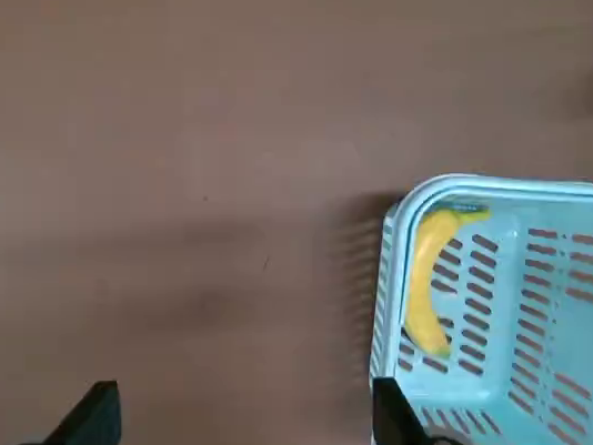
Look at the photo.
1. Where in the image do you see a blue basket, and how far from the camera (in cm)?
(508,307), 48.6 centimetres
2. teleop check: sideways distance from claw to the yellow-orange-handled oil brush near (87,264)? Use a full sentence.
I can't see the yellow-orange-handled oil brush here.
3. Is the banana near (422,281) positioned to the left or right of the gripper in this frame? Use a full sentence.
To line up with the banana near (422,281), the gripper must shift right.
